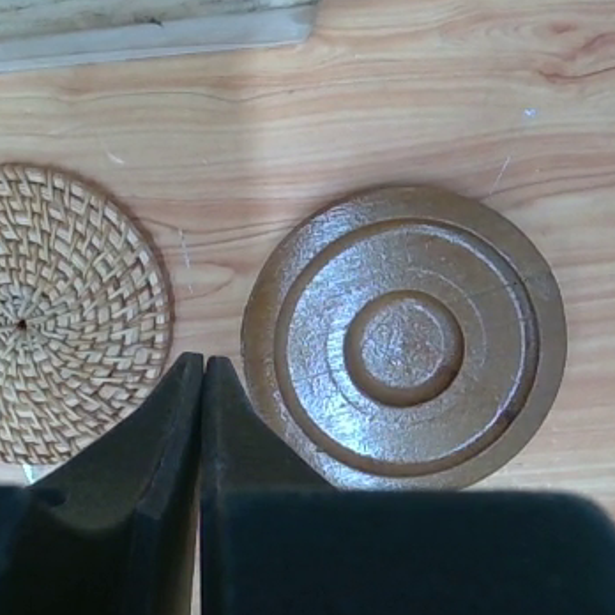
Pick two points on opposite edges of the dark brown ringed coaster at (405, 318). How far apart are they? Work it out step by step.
Actual size ≈ 10.8 cm
Opposite edges: (242, 337), (564, 337)
Apparent size = 564 - 242 = 322 px
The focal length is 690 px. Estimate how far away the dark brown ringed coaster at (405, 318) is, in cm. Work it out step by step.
Distance = focal length * actual size / apparent size = 690 * 10.8 / 322 = 23.1 cm
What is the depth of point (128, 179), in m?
0.237
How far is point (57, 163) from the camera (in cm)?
23.7
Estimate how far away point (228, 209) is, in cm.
23.8
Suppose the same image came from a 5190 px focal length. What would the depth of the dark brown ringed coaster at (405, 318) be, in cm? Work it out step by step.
Distance = focal length * actual size / apparent size = 5190 * 10.8 / 322 = 174.1 cm
